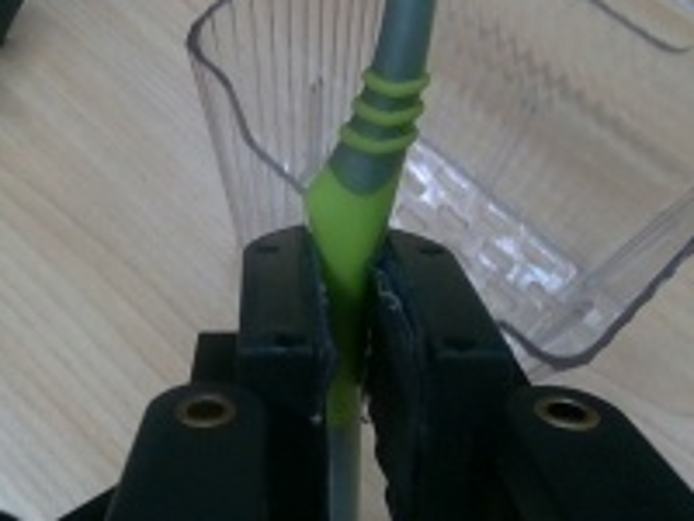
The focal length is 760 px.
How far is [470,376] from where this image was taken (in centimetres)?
7.8

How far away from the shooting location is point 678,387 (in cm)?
25.4

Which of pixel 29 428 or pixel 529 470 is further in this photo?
pixel 29 428

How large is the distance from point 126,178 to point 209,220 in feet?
0.116

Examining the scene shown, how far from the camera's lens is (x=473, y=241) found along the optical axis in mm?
269

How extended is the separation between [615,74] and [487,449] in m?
0.154

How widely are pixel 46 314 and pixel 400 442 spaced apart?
0.634ft

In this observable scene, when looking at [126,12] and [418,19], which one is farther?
[126,12]

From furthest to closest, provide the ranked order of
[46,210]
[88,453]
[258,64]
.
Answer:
[46,210] > [88,453] > [258,64]

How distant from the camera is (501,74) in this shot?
0.238 metres

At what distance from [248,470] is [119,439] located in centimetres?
18.3

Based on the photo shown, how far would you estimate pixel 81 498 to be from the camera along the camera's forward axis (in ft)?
0.732

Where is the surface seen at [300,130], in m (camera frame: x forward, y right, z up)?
(0.234, -0.015, 0.040)

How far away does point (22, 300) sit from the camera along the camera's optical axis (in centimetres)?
24.6

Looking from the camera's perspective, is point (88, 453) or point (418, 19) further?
point (88, 453)

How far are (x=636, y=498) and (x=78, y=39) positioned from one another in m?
0.283

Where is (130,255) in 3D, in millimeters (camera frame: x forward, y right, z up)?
(256, -76, 2)

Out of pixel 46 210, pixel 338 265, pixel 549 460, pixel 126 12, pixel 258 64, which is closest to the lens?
pixel 549 460

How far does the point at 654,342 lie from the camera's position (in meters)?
0.260

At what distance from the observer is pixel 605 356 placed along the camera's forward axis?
0.842 ft

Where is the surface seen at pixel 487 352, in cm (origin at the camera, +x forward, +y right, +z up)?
(7.8, 1.4, -0.9)

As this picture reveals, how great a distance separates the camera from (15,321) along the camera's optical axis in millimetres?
243

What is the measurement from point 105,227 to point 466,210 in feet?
0.420
